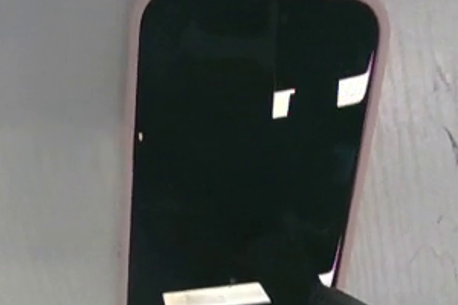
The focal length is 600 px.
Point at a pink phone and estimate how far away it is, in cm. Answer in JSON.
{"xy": [246, 199], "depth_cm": 19.3}
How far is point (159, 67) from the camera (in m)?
0.181
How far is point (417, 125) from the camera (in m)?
0.186
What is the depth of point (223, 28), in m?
0.174
